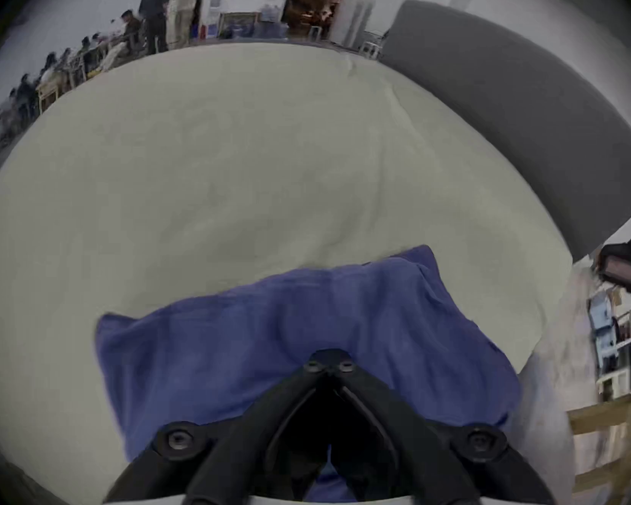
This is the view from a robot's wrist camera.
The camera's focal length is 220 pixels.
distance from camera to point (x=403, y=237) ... 0.222 m
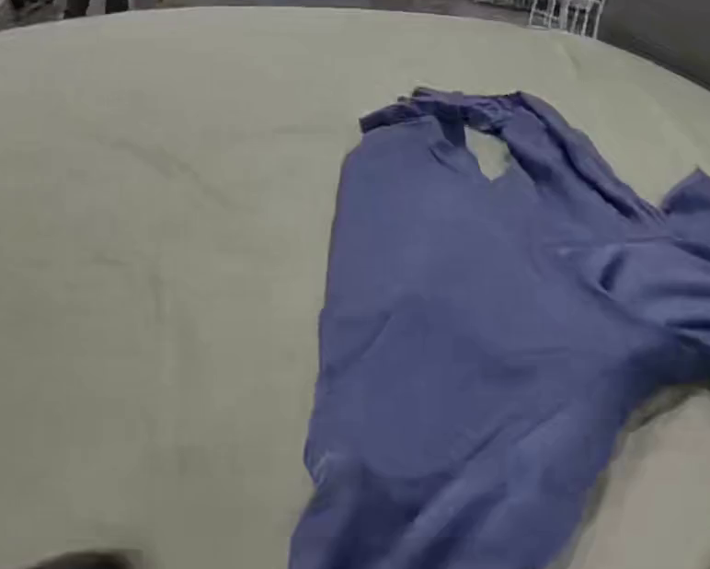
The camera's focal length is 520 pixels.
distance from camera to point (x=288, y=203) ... 0.381 m
